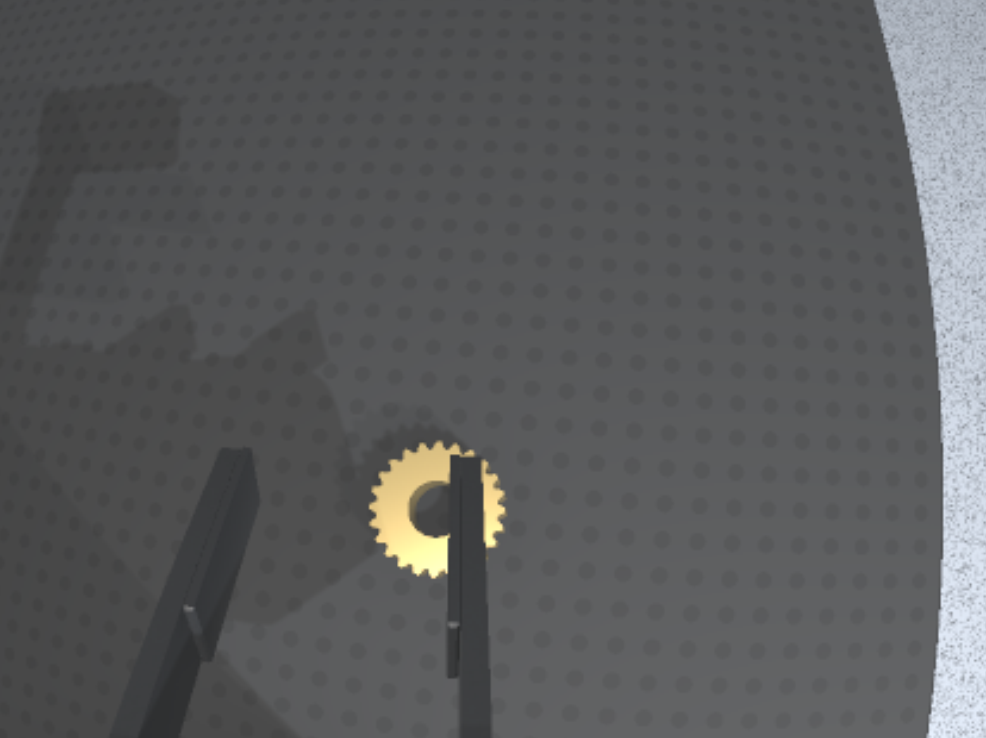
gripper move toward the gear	Right 0 centimetres; down 4 centimetres; forward 5 centimetres
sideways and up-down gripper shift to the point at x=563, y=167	Right 5 centimetres; up 2 centimetres
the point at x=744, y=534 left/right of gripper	Right
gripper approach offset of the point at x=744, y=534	4 centimetres
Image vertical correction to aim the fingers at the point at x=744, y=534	Down
